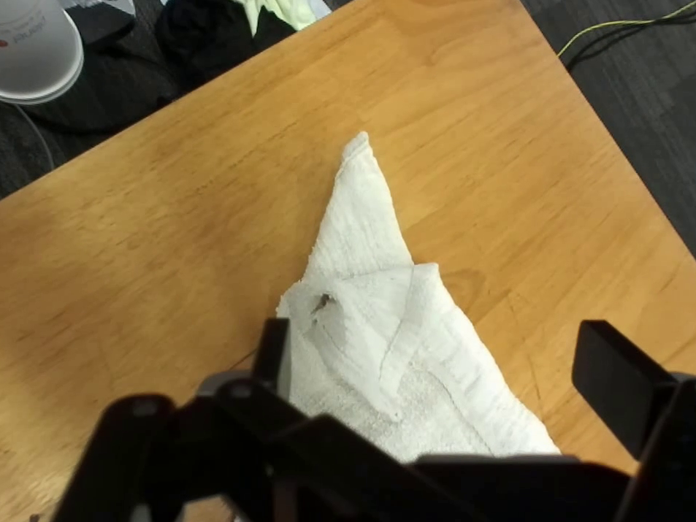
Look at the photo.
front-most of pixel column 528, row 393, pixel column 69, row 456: pixel column 69, row 456
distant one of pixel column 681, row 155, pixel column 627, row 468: pixel column 681, row 155
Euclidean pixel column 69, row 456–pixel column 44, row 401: 3.1 cm
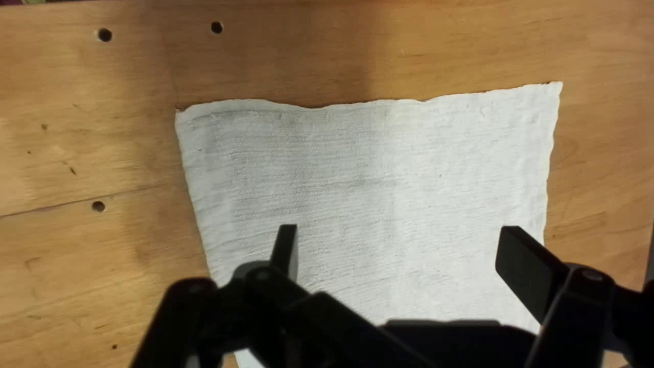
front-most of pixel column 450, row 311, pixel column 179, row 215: pixel column 179, row 215
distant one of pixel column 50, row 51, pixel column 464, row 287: pixel column 464, row 287
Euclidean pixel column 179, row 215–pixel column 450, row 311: 33.7 cm
